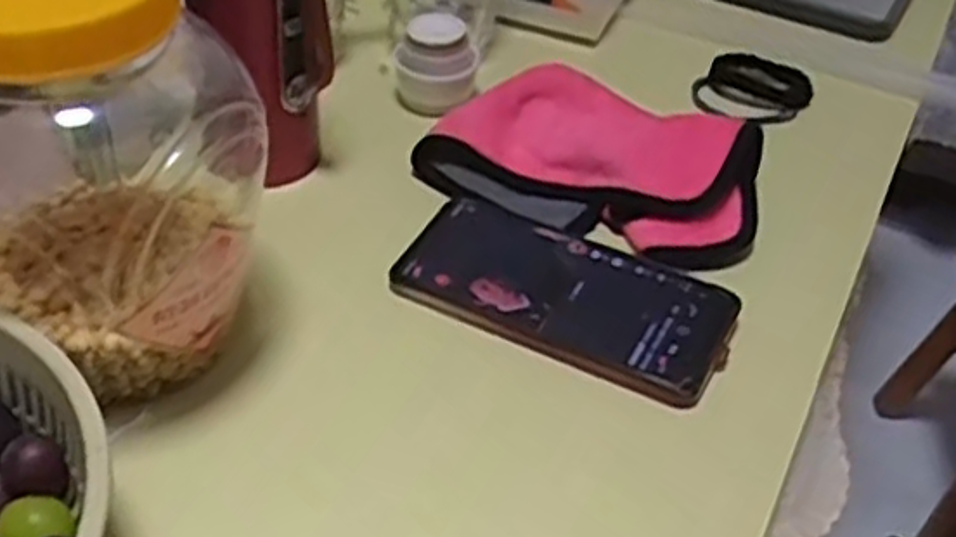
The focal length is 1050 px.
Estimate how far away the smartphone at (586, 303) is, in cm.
52.4
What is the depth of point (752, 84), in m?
0.659
